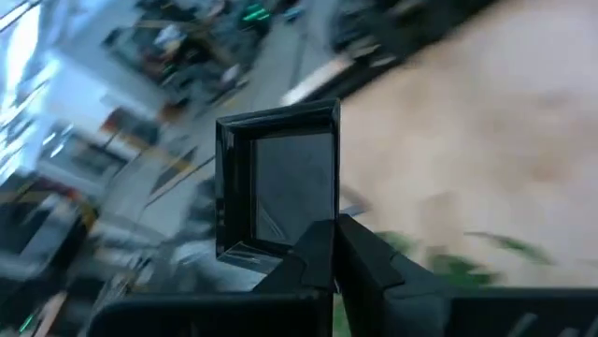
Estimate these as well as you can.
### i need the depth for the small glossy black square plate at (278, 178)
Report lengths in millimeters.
130 millimeters

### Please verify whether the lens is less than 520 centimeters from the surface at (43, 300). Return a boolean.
true

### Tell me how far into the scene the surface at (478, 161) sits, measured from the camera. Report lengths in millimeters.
343 millimeters

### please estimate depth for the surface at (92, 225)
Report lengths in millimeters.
2427 millimeters

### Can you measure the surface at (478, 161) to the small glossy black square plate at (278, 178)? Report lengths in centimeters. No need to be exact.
30 centimeters

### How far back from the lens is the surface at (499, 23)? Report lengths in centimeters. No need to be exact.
42 centimeters

